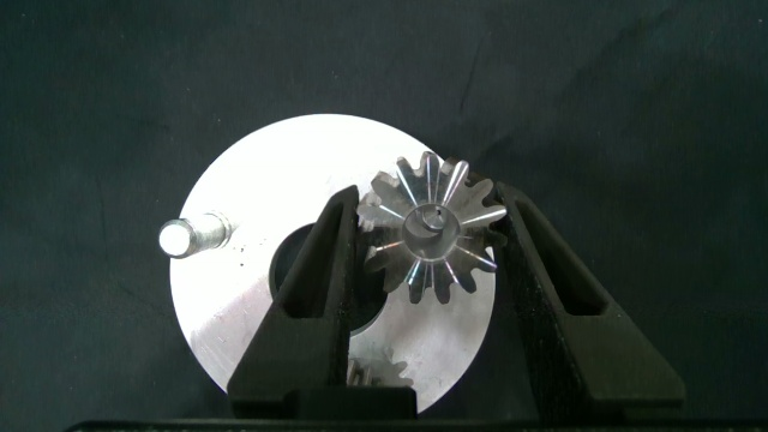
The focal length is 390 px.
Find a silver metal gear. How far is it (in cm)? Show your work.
Pixel: (425, 215)
Opposite edges: (415, 303), (440, 163)
Span in the image = sqrt((440 - 415)**2 + (303 - 163)**2) = 142 px
Physical span ~ 4.0 cm
Distance from the camera = focal length * physical span / span in the image = 390 * 4.0 / 142 = 11.0 cm
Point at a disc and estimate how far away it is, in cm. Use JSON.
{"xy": [268, 185], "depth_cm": 15.6}
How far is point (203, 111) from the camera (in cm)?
16.2
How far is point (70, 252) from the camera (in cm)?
17.2
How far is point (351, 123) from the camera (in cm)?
15.3
